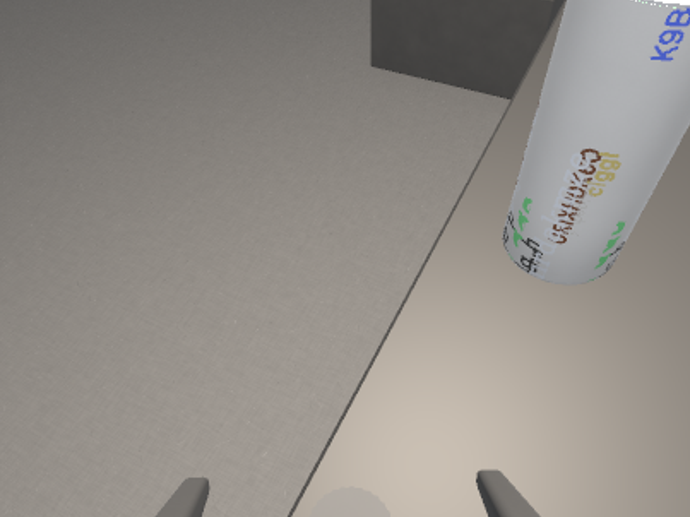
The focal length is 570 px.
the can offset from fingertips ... 0.091 m right; 0.090 m up; 0.075 m forward
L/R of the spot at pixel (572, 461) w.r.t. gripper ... right
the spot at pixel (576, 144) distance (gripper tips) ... 0.147 m
